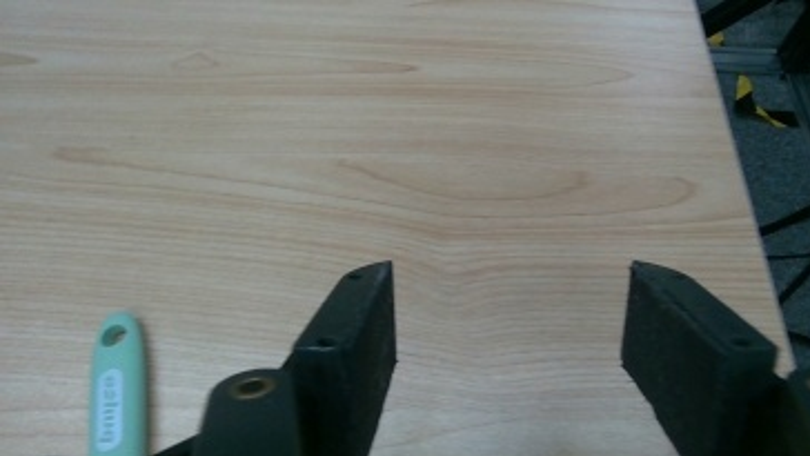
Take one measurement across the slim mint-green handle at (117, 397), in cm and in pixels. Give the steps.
Actual size ≈ 1.6 cm
Edges: (90, 397), (145, 397)
Size in the image = 145 − 90 = 55 px
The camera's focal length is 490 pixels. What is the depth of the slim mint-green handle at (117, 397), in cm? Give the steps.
Distance = focal length × actual size ÷ size in the image = 490 × 1.6 ÷ 55 = 14.3 cm
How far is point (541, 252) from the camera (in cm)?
17.6
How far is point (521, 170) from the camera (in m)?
0.194
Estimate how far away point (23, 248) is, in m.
0.176
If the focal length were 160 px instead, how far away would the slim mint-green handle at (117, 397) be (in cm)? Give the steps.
Distance = focal length × actual size ÷ size in the image = 160 × 1.6 ÷ 55 = 4.7 cm
